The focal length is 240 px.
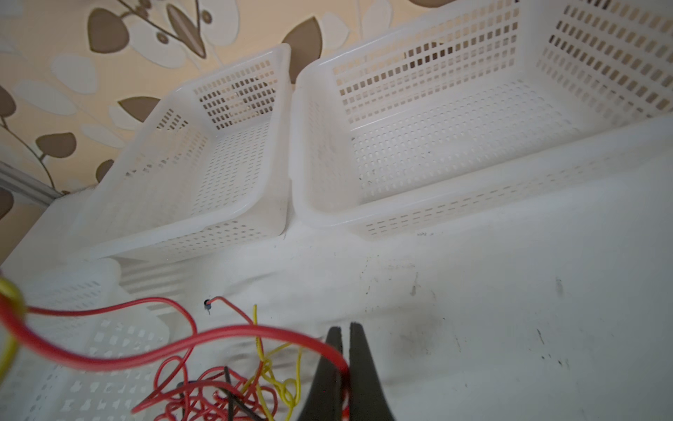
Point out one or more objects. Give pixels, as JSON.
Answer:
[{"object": "red cable", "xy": [218, 333]}]

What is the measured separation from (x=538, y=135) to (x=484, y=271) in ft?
0.570

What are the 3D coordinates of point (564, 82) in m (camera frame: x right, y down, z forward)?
(0.268, -0.138, 0.287)

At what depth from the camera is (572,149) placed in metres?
0.148

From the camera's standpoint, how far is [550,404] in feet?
0.532

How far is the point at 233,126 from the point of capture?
49.5cm

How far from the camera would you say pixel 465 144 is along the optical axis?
0.302 meters

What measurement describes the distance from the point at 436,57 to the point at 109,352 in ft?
1.523

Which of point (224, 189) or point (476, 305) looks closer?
point (476, 305)

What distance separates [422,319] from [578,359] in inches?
4.24

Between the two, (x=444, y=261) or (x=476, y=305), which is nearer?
(x=476, y=305)

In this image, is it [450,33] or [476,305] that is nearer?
[476,305]

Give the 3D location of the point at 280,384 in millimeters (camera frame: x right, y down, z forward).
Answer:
(-58, 150, 209)

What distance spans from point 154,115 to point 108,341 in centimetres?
35.2

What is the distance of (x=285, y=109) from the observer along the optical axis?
299 mm

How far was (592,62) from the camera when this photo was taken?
0.835 ft

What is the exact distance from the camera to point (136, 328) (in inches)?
8.95

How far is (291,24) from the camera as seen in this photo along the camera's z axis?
15.87 inches
